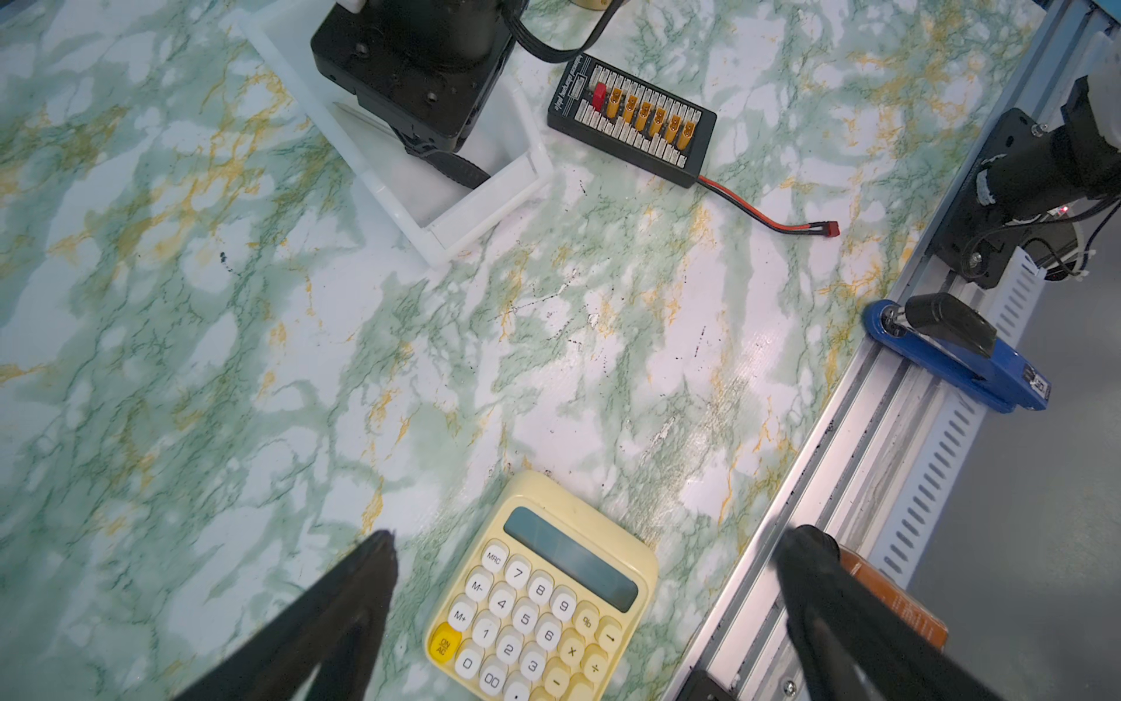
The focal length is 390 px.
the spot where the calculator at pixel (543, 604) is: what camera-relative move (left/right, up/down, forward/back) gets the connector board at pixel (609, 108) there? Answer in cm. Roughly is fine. 5 cm left, then 36 cm down, then 8 cm back
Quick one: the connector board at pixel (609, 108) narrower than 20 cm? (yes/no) yes
